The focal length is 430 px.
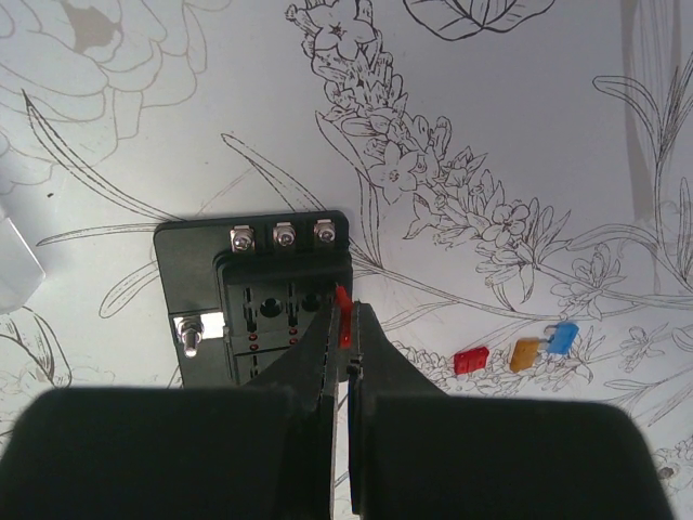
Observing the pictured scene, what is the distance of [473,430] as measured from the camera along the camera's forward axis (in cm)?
3.2

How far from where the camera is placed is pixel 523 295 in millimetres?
214

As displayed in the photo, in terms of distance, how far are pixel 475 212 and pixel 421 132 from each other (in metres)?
0.04

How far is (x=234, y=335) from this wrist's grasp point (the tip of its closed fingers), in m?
0.04

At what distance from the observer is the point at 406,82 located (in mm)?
150

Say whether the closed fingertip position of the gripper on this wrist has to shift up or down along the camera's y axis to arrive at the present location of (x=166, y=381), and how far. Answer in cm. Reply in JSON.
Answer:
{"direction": "down", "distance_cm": 3.3}

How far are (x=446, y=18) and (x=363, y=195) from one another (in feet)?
0.22

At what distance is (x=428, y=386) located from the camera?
0.08m

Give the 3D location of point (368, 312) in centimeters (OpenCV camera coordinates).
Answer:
(0.6, 1.5, 13.2)

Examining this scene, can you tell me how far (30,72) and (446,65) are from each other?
13.0cm

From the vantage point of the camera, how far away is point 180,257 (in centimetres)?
15.2

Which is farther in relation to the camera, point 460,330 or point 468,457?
point 460,330

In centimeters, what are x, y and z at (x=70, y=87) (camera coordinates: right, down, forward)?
(-8.3, -5.2, 12.5)

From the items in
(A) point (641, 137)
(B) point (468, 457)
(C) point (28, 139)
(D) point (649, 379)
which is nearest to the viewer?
(B) point (468, 457)

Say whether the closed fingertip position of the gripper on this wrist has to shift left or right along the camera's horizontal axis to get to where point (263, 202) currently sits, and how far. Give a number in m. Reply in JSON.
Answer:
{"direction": "left", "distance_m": 0.026}

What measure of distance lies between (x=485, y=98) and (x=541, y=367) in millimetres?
162

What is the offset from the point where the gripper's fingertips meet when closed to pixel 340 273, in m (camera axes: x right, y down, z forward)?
(0.002, -0.014, 0.007)

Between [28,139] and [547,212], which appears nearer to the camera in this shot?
[28,139]

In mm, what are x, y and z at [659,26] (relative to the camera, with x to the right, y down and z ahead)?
(122, -93, 166)

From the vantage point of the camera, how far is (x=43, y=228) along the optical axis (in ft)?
0.46

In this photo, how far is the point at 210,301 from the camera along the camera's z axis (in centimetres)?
16.2

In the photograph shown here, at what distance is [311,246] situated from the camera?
0.529 ft

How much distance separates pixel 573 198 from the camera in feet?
0.64

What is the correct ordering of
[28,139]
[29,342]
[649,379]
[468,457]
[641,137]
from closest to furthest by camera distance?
[468,457] < [28,139] < [29,342] < [641,137] < [649,379]

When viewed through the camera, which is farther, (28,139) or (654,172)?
(654,172)

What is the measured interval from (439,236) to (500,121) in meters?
0.05

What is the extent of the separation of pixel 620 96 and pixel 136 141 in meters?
0.19
